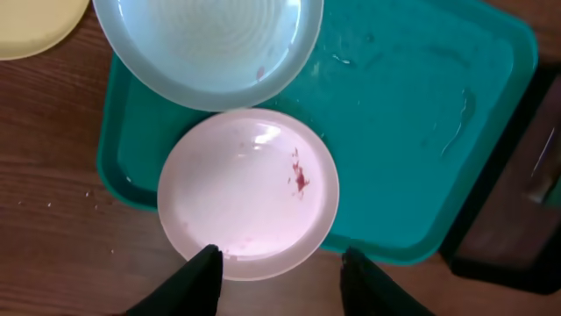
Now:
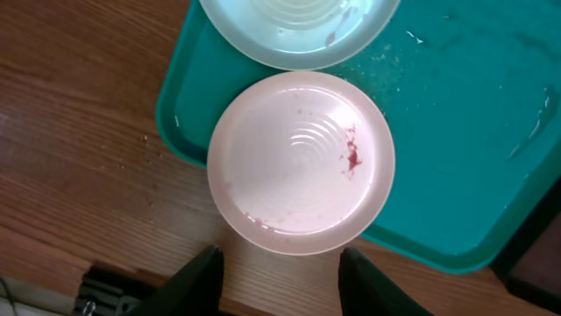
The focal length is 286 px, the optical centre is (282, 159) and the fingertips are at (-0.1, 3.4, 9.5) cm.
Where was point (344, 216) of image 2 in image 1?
[302, 232]
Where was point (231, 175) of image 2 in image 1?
[186, 215]
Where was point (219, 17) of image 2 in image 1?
[144, 69]
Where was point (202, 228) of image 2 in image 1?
[168, 266]
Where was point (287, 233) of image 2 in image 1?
[251, 258]
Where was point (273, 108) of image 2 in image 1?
[216, 145]
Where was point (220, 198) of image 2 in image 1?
[176, 238]
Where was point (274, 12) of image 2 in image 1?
[199, 57]
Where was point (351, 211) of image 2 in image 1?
[307, 227]
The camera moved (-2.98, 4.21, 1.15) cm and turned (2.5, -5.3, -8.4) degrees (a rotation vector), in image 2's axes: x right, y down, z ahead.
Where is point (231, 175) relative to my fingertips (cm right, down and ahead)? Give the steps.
Same point in image 1: (186, 215)
Lens distortion: small
Without the rotation = (186, 215) rotated by (-2.5, 5.3, 8.4) degrees = (206, 214)
Shift in y = 214 - 175 = 39 px
Pixels from centre = 214 - 159 = 55 px
Depth = (focal length * move down - pixels from centre * move ahead) / shift = (286 * 4.21 - 55 * 1.15) / 39 = (1204.06 - 63.25) / 39 = 1140.81 / 39 = 29.3 cm
Right of the camera = (x - centre x) * depth / focal length = (231 - 282) * 29.3 / 286 = -5.2 cm
Down from the camera = (y - centre y) * depth / focal length = (175 - 159) * 29.3 / 286 = 1.6 cm
From the fingertips = (right, down, depth) - fingertips = (-5.2, 1.6, 29.3) - (-0.1, 3.4, 9.5) = (-5.1, -1.8, 19.8) cm
If I closed now, would that point be between the fingertips? no
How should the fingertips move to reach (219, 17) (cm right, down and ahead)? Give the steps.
Same point in image 1: (144, 69)
Lens distortion: small
Without the rotation = (144, 69) rotated by (-2.5, 5.3, 8.4) degrees = (190, 69)
Shift in y = 69 - 17 = 52 px
Pixels from centre = 69 - 159 = -90 px
Depth = (focal length * move down - pixels from centre * move ahead) / shift = (286 * 4.21 - (-90) * 1.15) / 52 = (1204.06 - (-103.5)) / 52 = 1307.56 / 52 = 25.1 cm
Right of the camera = (x - centre x) * depth / focal length = (219 - 282) * 25.1 / 286 = -5.5 cm
Down from the camera = (y - centre y) * depth / focal length = (17 - 159) * 25.1 / 286 = -12.5 cm
From the fingertips = (right, down, depth) - fingertips = (-5.5, -12.5, 25.1) - (-0.1, 3.4, 9.5) = (-5.4, -15.9, 15.6) cm
If I closed now, would that point be between the fingertips? no
